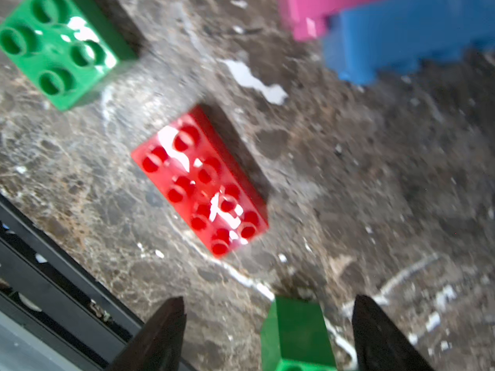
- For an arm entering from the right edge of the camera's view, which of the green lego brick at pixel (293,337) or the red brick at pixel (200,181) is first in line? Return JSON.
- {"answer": "the green lego brick"}
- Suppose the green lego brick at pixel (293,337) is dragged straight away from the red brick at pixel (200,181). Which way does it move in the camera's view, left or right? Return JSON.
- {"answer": "right"}
